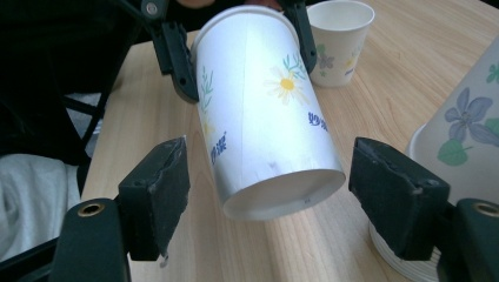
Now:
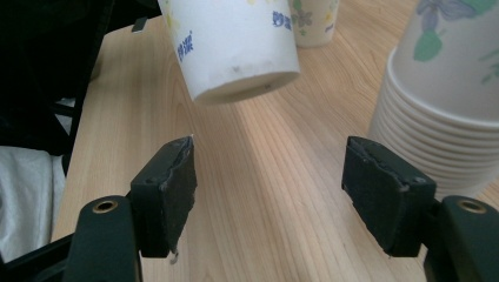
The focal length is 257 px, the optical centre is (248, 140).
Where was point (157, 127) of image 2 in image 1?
hidden
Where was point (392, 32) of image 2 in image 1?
[410, 80]
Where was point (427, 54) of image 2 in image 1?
[452, 160]
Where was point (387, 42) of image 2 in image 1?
[405, 91]
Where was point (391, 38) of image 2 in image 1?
[408, 87]
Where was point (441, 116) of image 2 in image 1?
hidden
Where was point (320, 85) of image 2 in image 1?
[336, 129]
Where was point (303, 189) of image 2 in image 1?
[312, 239]
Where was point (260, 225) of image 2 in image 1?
[269, 272]
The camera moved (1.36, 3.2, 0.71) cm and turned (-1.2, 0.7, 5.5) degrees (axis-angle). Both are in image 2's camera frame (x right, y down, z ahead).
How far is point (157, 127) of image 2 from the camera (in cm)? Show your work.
Match in image 1: hidden, so can't triangulate
Estimated depth ≈ 27.6 cm
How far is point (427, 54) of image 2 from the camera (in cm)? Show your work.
Match in image 1: (452, 160)
Lens distortion: small
Without the rotation = (452, 160) rotated by (1.2, -0.7, -5.5) degrees = (448, 135)
Parallax in y = 135 − 54 = 81 px
Pixels from centre = 135 − 140 = -5 px
Depth = (focal length × move down − pixels from centre × move ahead) / parallax = (257 × 3.2 − (-5) × 0.71) / 81 = (822.4 − (-3.55)) / 81 = 825.95 / 81 = 10.2 cm
